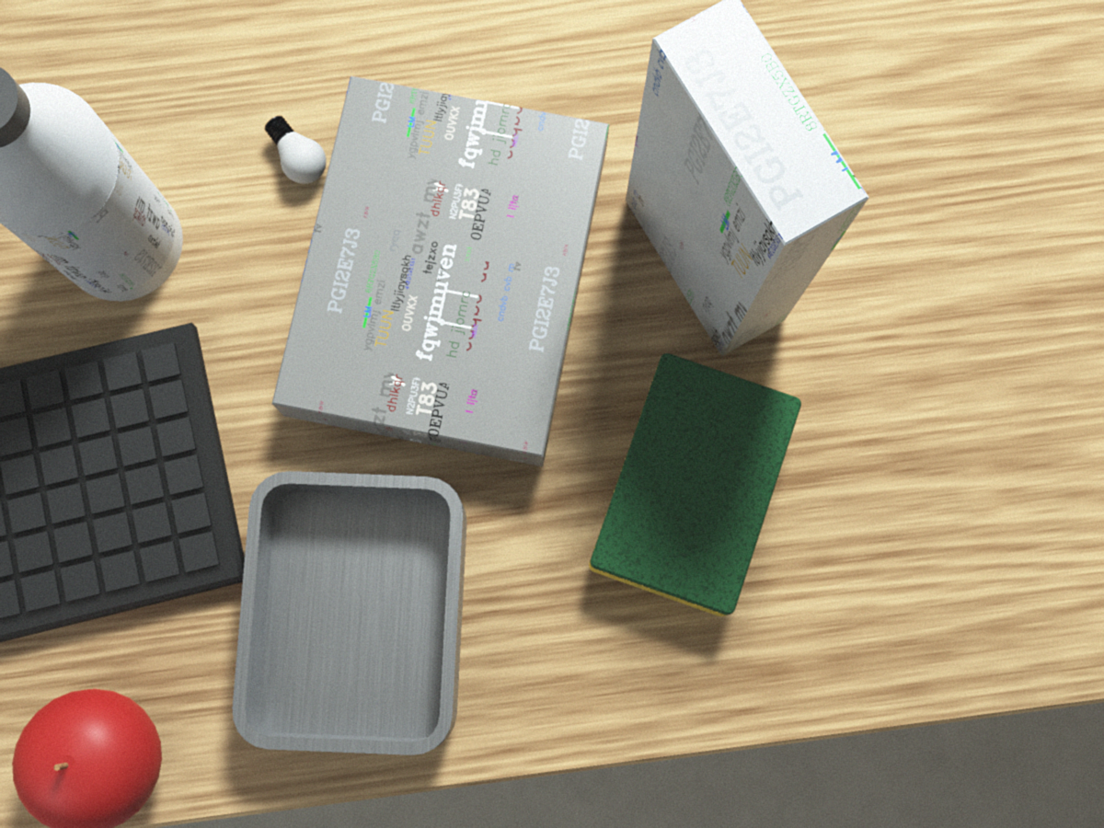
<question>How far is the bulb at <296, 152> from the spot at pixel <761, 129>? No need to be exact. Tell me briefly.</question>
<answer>Approximately 26 centimetres.</answer>
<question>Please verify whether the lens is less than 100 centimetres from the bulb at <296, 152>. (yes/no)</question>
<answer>yes</answer>
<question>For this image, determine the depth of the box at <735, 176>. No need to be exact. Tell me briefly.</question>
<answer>50 centimetres from the camera.</answer>
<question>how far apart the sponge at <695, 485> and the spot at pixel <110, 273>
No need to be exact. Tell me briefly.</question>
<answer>Looks like 29 centimetres.</answer>
